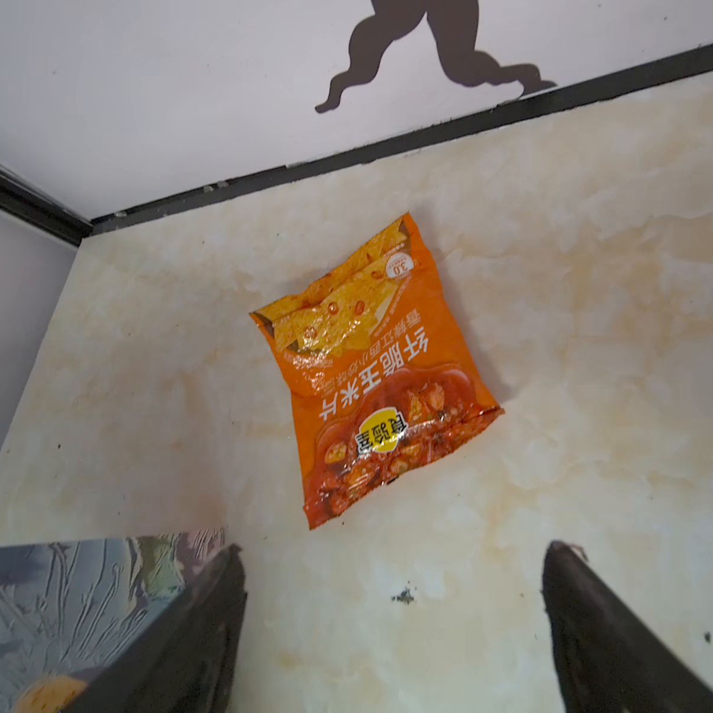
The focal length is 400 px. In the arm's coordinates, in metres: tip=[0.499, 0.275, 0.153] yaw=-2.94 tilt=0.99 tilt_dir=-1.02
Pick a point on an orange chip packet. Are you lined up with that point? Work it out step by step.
Orange chip packet: pixel (373, 376)
Spot straight below the gripper: (509, 551)
Error right in the picture ≈ -0.070 m
Error up in the picture ≈ 0.094 m
Picture right, in the arm's axes = (cos(yaw), sin(yaw)) = (cos(-2.94), sin(-2.94)) = (-0.980, -0.200)
Picture up, in the arm's axes = (-sin(yaw), cos(yaw)) = (0.200, -0.980)
Move = error right * picture right + error up * picture up = -0.070 * (-0.980, -0.200) + 0.094 * (0.200, -0.980) = (0.087, -0.078) m
Target = tip + move = (0.499, 0.275) + (0.087, -0.078) = (0.586, 0.197) m
Distance to move = sqrt(0.087^2 + (-0.078)^2) = 0.117 m
Lined up (within 0.02 m)? 0.117 >= 0.02, so no
